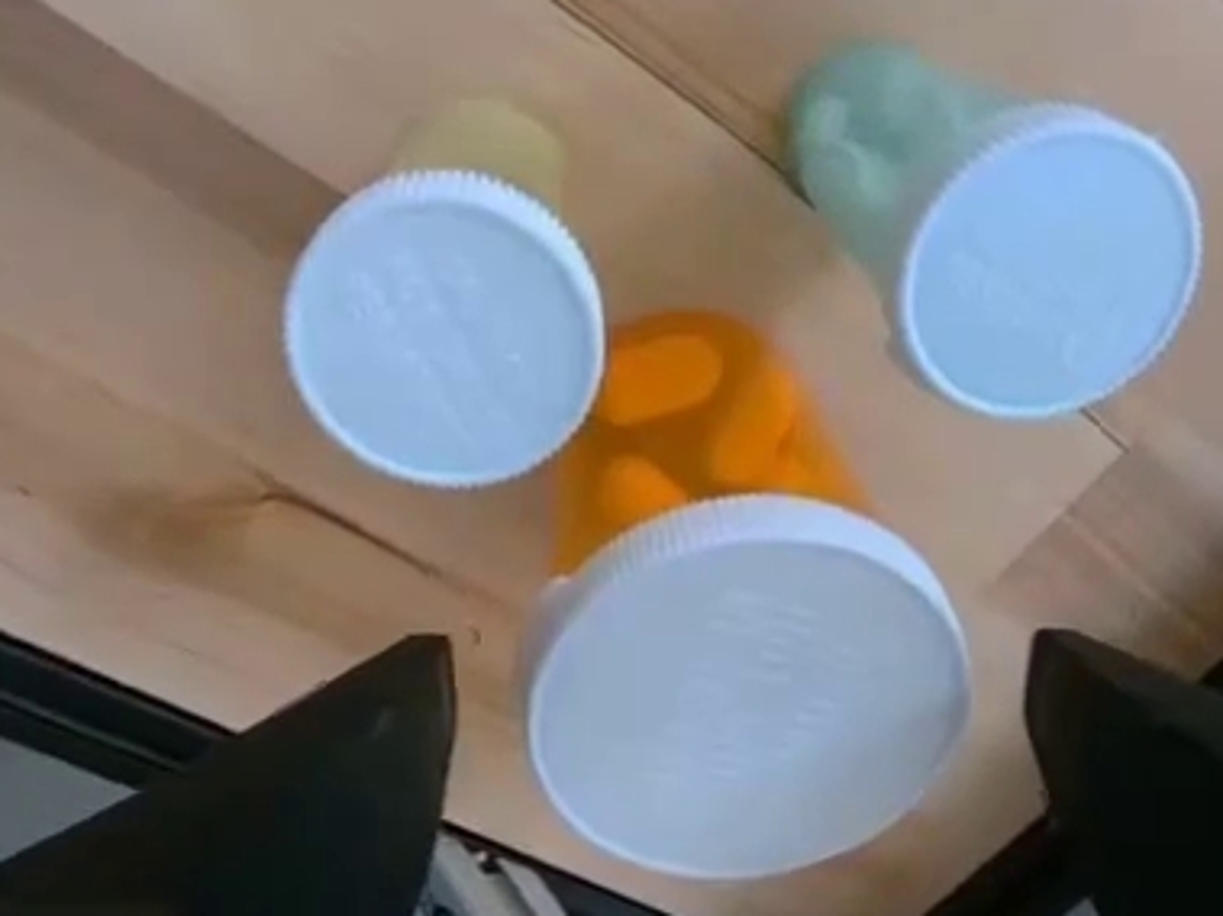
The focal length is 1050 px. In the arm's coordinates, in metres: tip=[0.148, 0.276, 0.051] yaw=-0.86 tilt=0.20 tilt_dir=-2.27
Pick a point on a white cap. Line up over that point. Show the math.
White cap: pixel (747, 643)
Going straight down, the gripper lands at: (758, 669)
Error right in the image ≈ -0.002 m
Error up in the image ≈ 0.008 m
Image right, in the arm's axes = (cos(yaw), sin(yaw)) = (cos(-0.86), sin(-0.86)) = (0.652, -0.758)
Image up, in the arm's axes = (-sin(yaw), cos(yaw)) = (0.758, 0.652)
Move = error right · image right + error up · image up = -0.002 · (0.652, -0.758) + 0.008 · (0.758, 0.652) = (0.005, 0.007) m
Goal = tip + move = (0.148, 0.276) + (0.005, 0.007) = (0.153, 0.283) m
Length of the move = √(0.005² + 0.007²) = 0.009 m
Lined up to begin with (within 0.02 m)? 0.009 < 0.02, so yes
